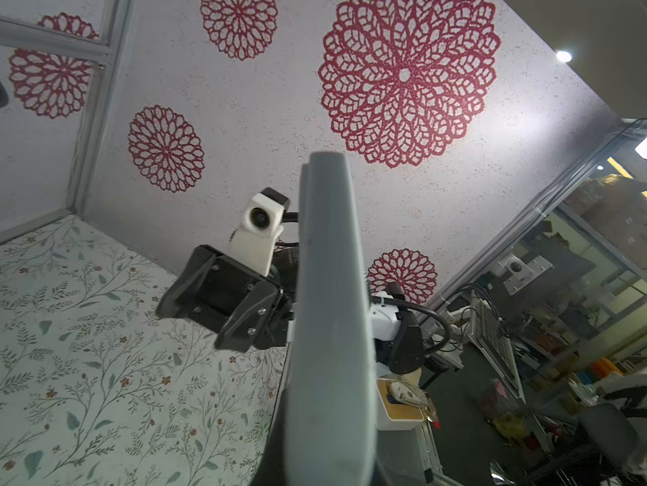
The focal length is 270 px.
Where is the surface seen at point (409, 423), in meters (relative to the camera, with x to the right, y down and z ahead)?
(0.268, 0.533, 0.868)

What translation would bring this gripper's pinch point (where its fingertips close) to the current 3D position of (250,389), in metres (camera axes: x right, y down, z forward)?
(-0.180, 0.293, 0.586)

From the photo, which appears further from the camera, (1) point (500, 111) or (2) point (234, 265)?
(1) point (500, 111)

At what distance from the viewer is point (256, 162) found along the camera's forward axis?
713 mm

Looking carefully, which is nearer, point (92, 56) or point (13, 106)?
point (13, 106)

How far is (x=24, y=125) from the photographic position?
0.545 meters

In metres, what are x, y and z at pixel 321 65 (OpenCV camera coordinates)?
(-0.006, -0.375, 0.613)

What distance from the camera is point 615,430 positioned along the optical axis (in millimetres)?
1931

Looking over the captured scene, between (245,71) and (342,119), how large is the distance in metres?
0.247

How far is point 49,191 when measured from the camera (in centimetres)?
69.0

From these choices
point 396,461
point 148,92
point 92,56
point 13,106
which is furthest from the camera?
point 396,461

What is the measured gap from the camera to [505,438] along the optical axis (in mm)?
2853

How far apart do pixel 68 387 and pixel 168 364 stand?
0.555 feet

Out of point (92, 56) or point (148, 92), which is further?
point (148, 92)

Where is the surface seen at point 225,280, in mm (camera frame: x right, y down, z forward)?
(-101, 35, 277)

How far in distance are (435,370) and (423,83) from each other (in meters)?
1.239

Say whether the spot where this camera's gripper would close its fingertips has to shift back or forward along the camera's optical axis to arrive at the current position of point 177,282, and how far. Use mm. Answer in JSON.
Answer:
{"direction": "forward", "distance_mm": 130}

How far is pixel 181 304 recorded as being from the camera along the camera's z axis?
24.6 cm

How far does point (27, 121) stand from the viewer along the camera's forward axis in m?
0.548

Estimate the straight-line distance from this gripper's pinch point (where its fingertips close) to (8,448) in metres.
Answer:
0.597

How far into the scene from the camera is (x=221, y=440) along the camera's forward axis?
0.563m

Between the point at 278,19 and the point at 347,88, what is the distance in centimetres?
19.6

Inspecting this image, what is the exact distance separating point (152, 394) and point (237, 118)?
607 mm

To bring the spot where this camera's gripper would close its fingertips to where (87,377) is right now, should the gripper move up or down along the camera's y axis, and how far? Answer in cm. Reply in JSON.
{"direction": "down", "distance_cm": 18.7}

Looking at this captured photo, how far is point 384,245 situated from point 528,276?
0.371 m

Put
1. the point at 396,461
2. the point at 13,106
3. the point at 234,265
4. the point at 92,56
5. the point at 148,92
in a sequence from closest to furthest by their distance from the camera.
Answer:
the point at 234,265
the point at 13,106
the point at 92,56
the point at 148,92
the point at 396,461

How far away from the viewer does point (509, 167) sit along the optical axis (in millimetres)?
677
